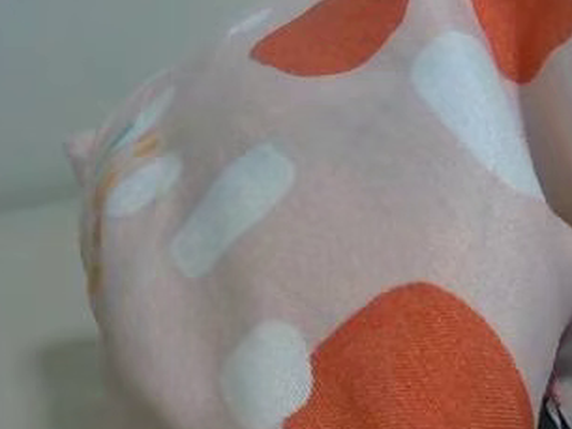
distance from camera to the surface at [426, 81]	97 mm
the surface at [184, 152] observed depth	112 mm
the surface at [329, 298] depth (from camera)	82 mm
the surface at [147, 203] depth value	107 mm
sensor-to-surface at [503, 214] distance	84 mm
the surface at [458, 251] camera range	80 mm
